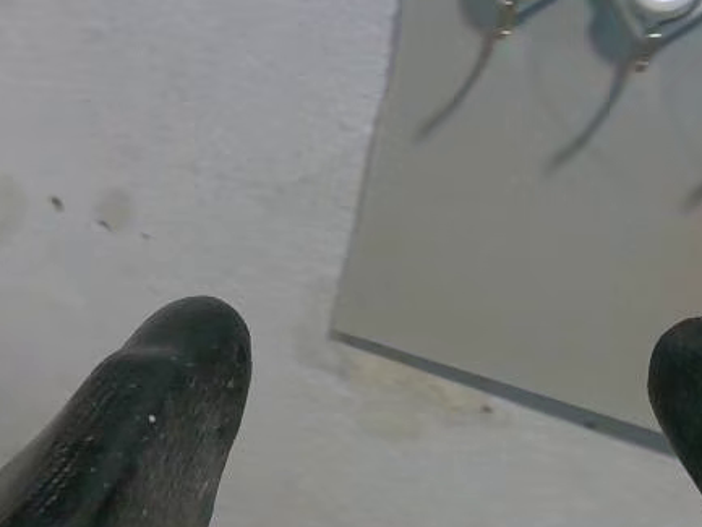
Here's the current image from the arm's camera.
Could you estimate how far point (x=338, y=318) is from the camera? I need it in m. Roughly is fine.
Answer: approx. 0.35 metres
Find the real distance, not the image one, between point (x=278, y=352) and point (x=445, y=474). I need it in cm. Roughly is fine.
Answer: approx. 11 centimetres
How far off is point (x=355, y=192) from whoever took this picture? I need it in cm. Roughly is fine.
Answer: approx. 34 centimetres
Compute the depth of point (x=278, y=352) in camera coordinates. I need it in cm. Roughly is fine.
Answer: approx. 37 centimetres
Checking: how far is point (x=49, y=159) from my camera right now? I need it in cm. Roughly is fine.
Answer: approx. 39 centimetres
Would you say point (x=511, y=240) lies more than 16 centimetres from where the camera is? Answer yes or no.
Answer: yes
